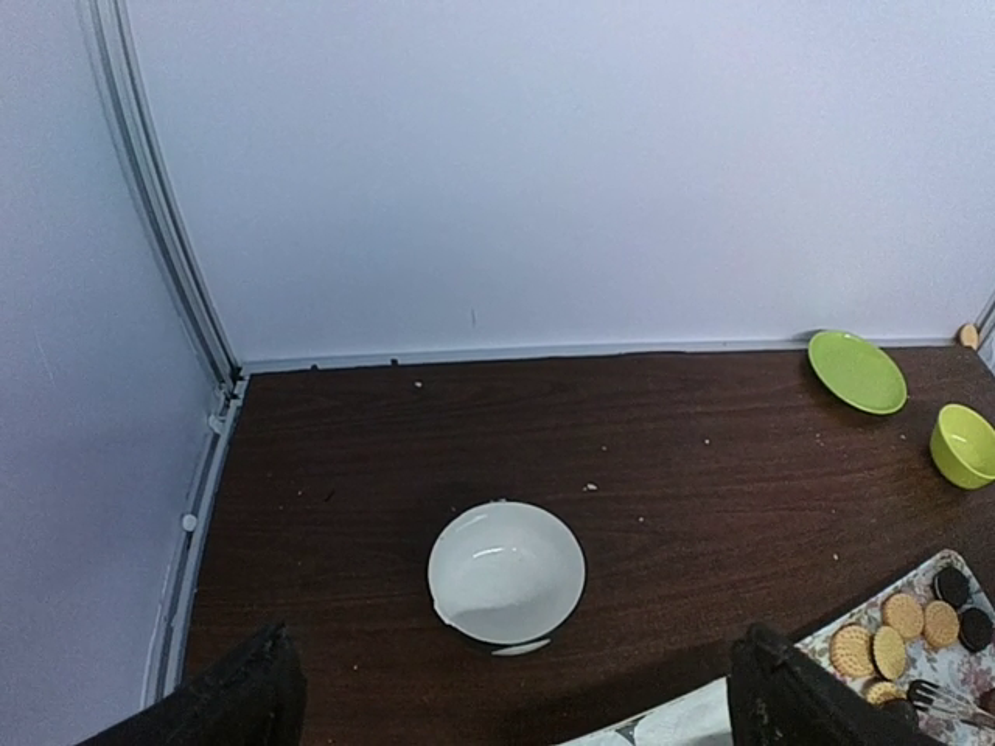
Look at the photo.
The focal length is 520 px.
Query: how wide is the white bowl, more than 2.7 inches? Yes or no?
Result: yes
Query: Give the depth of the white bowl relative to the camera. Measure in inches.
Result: 15.5 inches
